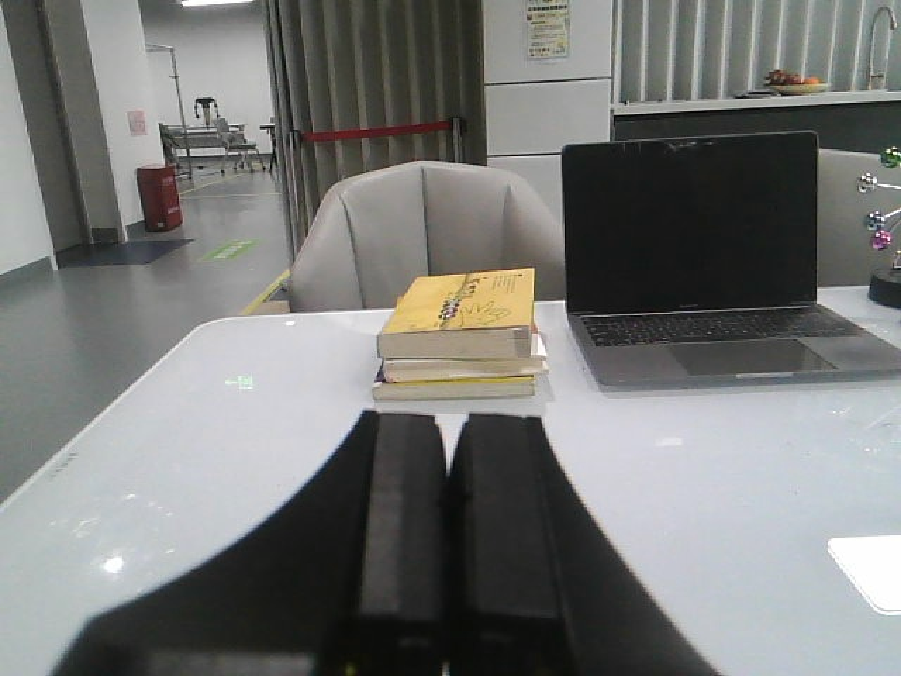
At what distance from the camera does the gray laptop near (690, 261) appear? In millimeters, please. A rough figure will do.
about 827 mm

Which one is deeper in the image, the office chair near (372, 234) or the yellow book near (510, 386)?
the office chair

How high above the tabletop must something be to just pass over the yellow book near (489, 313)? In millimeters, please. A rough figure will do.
about 70 mm

